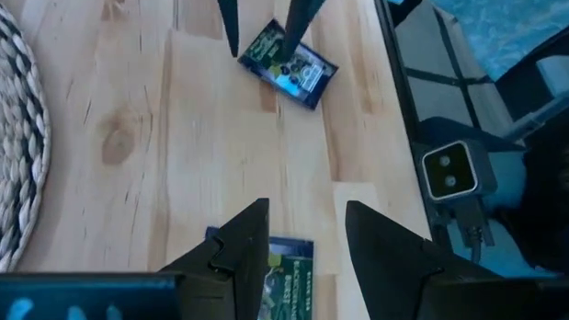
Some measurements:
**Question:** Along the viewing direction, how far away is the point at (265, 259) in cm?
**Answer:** 9.2cm

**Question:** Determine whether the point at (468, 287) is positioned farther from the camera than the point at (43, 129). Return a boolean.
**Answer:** false

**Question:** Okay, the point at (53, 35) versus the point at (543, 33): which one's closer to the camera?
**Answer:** the point at (53, 35)

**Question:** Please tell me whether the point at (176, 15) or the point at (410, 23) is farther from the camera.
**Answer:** the point at (410, 23)

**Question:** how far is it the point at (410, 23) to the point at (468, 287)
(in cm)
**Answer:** 210.5cm

